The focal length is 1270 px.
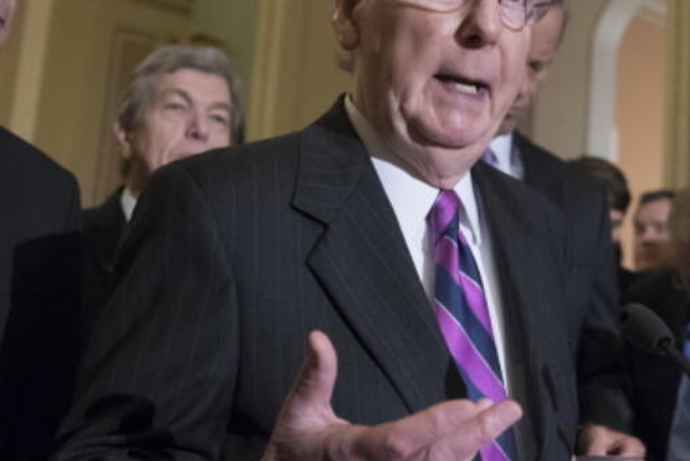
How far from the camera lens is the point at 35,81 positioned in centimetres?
855

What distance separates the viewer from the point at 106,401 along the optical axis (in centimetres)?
110

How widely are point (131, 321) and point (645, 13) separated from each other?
478 inches

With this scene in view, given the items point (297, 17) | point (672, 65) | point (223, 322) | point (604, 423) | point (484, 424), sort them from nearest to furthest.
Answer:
1. point (484, 424)
2. point (223, 322)
3. point (604, 423)
4. point (672, 65)
5. point (297, 17)

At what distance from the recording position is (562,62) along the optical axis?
8.58 metres

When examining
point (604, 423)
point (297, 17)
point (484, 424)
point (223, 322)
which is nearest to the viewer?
point (484, 424)

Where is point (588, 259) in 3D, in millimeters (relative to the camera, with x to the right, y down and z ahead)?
(318, 38, 1647)

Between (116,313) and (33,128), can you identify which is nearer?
(116,313)

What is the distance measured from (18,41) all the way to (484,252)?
26.0 feet

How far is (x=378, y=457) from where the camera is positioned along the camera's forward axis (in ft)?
2.80

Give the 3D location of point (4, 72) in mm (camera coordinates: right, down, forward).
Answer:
(-2320, -1090, 8918)

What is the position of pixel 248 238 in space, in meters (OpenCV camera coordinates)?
(-0.09, 0.01, 1.18)

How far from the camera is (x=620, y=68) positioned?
494 inches

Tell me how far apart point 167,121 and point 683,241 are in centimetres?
128

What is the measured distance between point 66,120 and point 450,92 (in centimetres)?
762

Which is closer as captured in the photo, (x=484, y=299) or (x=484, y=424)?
(x=484, y=424)

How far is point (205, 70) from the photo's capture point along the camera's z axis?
2609 millimetres

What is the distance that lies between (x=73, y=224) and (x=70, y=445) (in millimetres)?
566

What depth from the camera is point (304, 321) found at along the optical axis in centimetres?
117

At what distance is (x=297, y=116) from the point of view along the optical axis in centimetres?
826

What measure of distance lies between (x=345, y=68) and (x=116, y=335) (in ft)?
1.65

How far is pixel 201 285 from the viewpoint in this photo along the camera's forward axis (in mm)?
1142
